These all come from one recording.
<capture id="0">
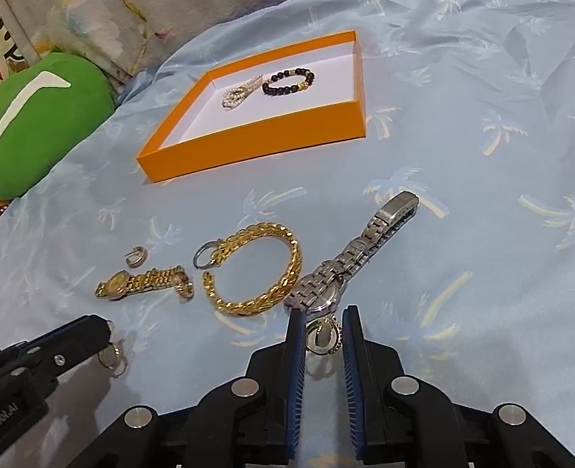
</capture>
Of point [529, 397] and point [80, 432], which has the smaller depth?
Point [529, 397]
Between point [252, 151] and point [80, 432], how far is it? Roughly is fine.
About 24 centimetres
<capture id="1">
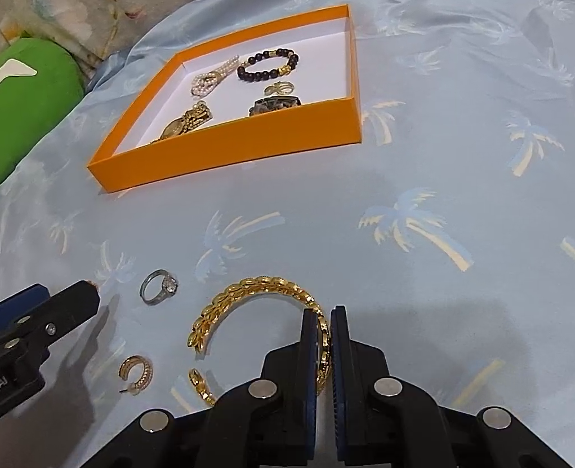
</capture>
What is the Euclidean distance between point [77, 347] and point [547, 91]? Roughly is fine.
About 34 centimetres
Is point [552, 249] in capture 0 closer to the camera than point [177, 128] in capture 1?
Yes
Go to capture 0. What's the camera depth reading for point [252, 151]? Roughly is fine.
About 28 centimetres
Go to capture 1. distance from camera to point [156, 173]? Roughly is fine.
About 24 centimetres
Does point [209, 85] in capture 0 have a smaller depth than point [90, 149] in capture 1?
No
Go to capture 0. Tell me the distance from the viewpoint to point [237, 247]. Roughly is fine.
About 21 centimetres
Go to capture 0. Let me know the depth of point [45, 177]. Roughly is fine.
About 50 centimetres
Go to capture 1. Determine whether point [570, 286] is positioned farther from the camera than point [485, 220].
No
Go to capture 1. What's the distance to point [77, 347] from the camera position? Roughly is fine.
About 17 centimetres
